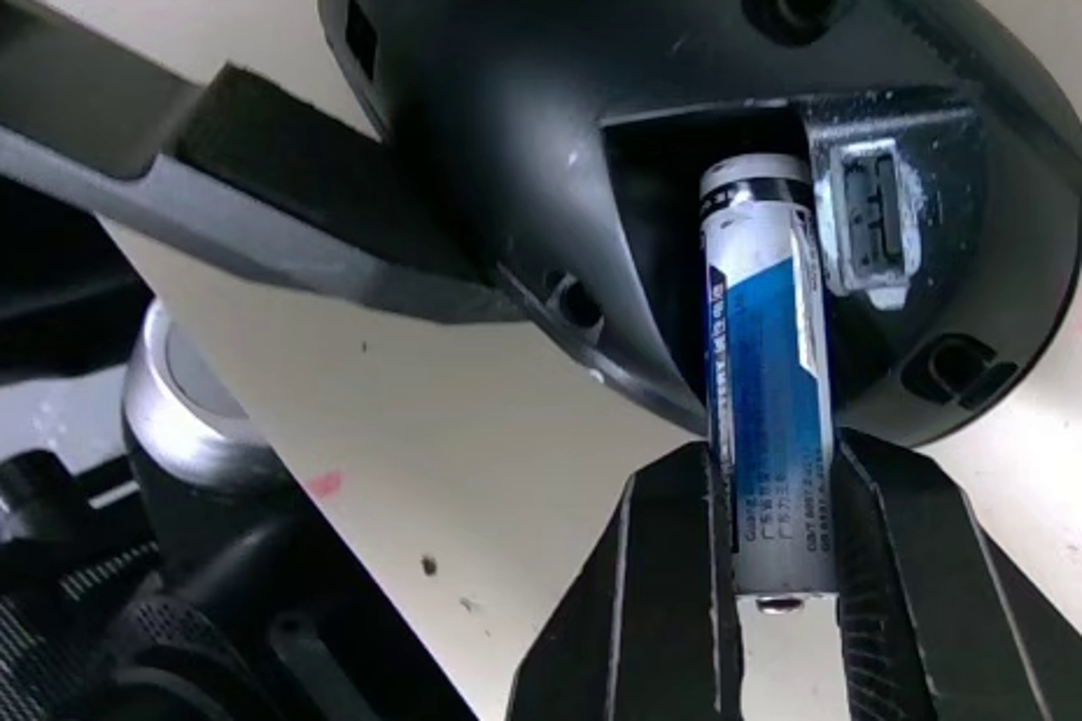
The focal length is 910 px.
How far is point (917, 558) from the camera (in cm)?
7.2
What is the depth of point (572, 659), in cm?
6.6
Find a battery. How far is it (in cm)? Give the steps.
Position in the image: (766, 309)
Edges: (709, 386), (826, 378)
Size in pixels = sqrt((826 - 709)^2 + (386 - 378)^2) = 117 px
True size ≈ 1.2 cm
Distance from the camera = focal length * true size / size in pixels = 910 * 1.2 / 117 = 9.3 cm
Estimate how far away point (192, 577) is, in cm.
31.4
